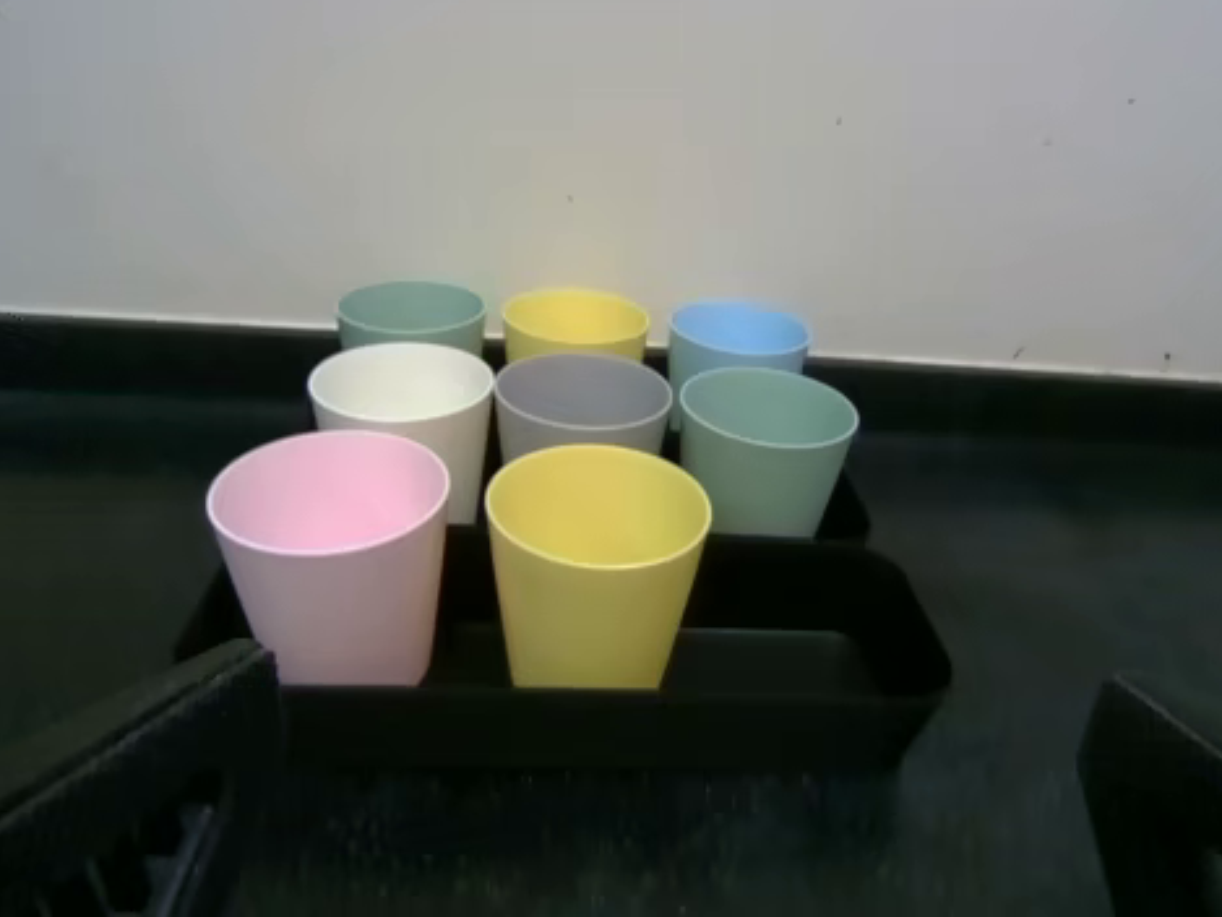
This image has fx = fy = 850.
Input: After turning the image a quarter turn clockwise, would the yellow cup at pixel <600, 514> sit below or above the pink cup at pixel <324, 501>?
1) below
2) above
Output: 1) below
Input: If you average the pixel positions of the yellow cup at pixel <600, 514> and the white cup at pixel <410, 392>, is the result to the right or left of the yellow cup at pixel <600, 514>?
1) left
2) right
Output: 1) left
